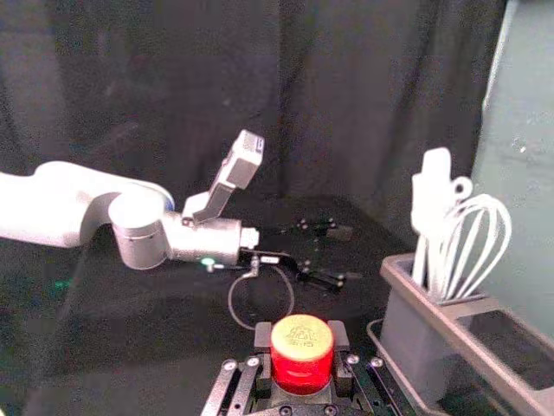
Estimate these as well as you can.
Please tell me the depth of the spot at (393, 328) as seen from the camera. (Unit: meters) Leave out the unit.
0.318
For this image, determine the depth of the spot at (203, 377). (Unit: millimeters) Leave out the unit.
377
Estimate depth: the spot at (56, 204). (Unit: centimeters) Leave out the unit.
37.0
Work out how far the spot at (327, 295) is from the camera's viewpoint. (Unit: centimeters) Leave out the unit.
52.4
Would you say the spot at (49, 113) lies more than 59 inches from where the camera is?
no
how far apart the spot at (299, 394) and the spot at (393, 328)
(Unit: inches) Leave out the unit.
8.1
